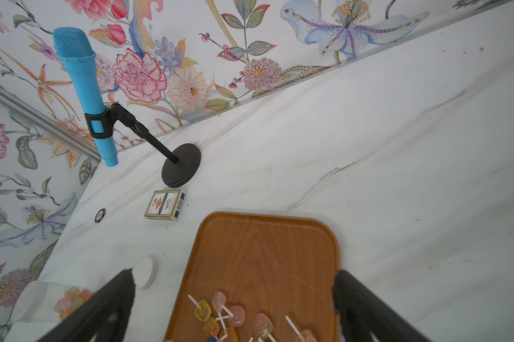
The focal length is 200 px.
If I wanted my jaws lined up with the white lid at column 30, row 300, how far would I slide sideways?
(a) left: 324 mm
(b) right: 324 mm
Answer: a
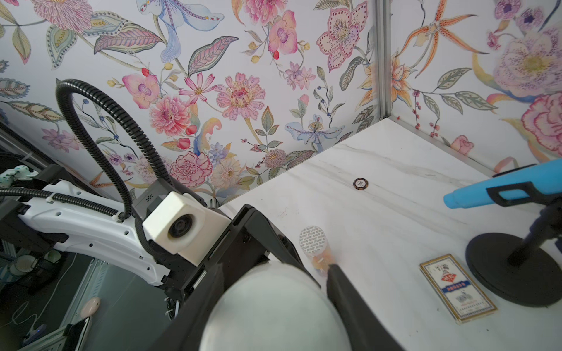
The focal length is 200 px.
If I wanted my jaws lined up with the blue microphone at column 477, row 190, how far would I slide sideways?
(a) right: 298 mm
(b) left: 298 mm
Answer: a
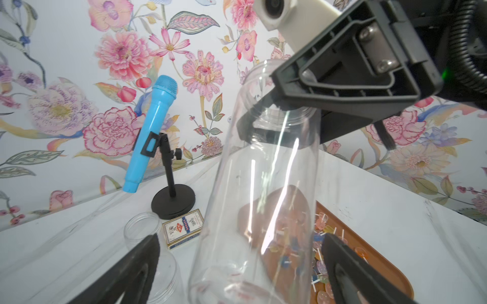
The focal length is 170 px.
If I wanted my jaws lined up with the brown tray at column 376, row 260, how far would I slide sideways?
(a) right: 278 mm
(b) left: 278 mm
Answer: a
